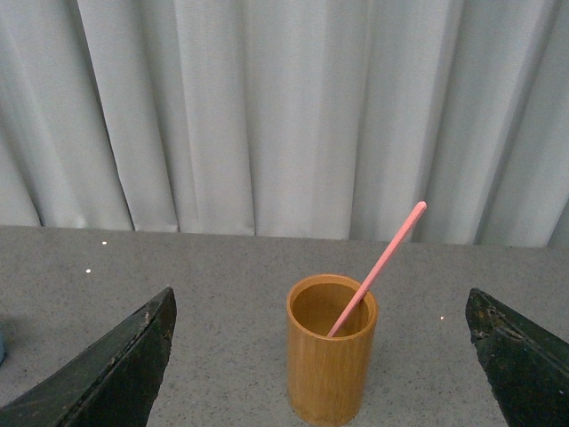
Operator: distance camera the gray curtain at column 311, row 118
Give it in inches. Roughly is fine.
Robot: 21 in
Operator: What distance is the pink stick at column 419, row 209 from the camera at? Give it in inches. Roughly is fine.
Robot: 12 in
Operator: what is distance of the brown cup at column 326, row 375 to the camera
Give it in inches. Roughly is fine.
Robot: 12 in
